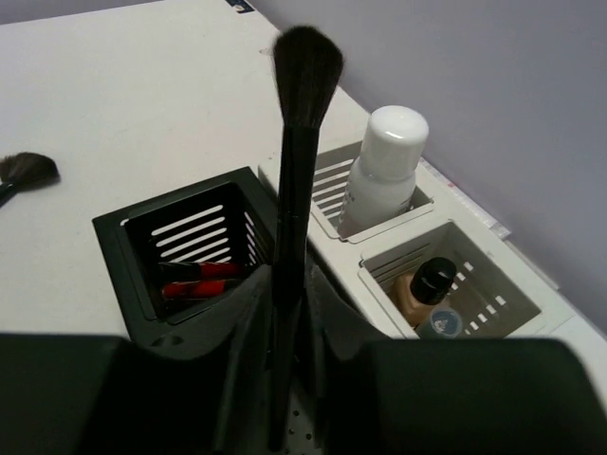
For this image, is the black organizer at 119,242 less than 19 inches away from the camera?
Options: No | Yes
Yes
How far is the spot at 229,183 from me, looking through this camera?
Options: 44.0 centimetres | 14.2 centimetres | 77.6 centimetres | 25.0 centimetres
25.0 centimetres
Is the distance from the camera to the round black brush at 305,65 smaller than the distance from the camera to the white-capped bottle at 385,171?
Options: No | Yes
Yes
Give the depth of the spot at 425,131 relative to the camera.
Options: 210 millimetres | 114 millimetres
210 millimetres
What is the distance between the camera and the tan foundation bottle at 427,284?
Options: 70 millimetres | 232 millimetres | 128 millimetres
232 millimetres
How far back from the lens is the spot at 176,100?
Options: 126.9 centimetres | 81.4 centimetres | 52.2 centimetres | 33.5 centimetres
52.2 centimetres
